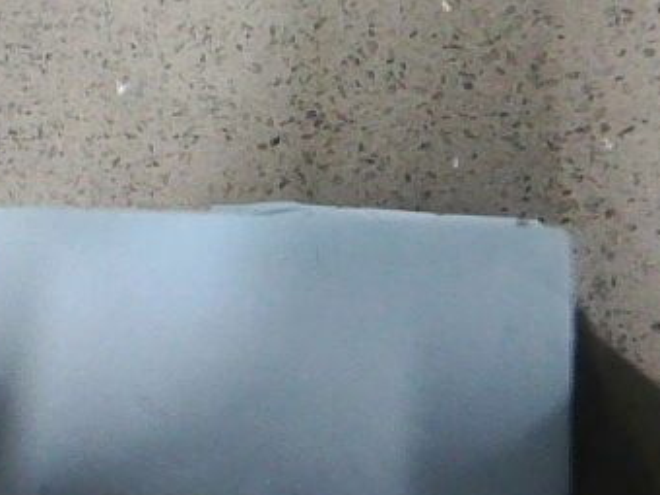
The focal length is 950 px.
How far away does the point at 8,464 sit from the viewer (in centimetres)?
9.1

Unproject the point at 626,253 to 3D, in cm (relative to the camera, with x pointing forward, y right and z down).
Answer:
(21.3, 6.4, 0.1)

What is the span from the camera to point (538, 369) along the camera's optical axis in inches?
3.66

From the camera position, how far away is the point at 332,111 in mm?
238

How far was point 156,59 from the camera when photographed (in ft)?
0.841

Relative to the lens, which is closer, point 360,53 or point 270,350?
point 270,350

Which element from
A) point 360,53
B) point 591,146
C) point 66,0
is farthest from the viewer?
point 66,0

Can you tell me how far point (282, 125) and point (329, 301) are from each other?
156 mm

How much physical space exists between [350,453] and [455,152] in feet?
0.476

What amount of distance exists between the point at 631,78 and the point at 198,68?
11.0 centimetres

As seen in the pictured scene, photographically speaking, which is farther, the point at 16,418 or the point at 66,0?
the point at 66,0

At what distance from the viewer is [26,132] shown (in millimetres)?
269

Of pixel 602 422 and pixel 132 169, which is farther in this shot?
pixel 132 169

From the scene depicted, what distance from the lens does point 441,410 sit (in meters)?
0.092

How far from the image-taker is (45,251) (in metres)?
0.091

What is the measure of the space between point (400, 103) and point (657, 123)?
0.192 ft

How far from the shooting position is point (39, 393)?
9.0 centimetres

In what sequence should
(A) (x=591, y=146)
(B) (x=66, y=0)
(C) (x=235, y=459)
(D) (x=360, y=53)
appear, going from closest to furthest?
1. (C) (x=235, y=459)
2. (A) (x=591, y=146)
3. (D) (x=360, y=53)
4. (B) (x=66, y=0)

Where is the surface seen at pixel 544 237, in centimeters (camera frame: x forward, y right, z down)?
(9.3, 2.1, -0.1)

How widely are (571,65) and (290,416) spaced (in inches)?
6.04

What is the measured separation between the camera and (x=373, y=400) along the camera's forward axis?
0.091 m

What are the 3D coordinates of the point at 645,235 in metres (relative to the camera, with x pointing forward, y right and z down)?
(0.212, 0.068, -0.003)

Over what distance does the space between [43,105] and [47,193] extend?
0.026 meters
